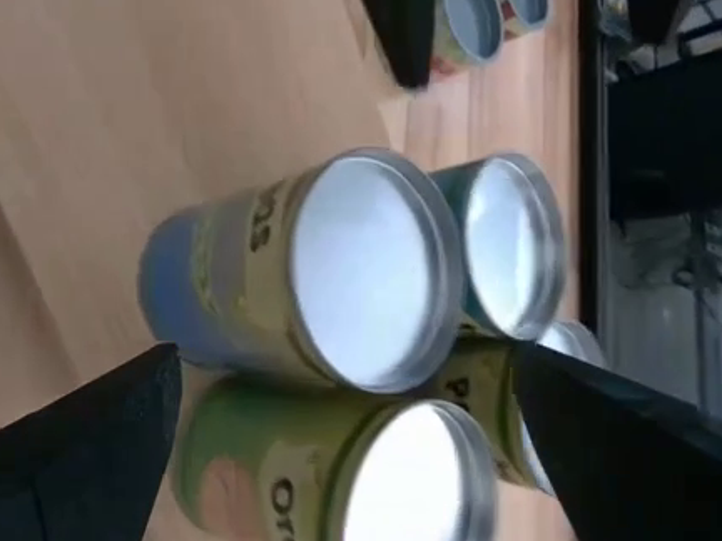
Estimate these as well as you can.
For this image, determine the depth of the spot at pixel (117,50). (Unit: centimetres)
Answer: Roughly 19.5 centimetres.
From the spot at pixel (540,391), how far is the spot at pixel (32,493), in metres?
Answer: Straight line: 0.082 metres.
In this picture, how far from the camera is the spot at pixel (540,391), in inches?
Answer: I'd estimate 4.0 inches.
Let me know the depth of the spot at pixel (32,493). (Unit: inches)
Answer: About 2.1 inches from the camera.
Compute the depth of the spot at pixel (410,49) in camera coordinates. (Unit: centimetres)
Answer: 13.4 centimetres, roughly.
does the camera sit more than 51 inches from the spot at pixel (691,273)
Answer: Yes
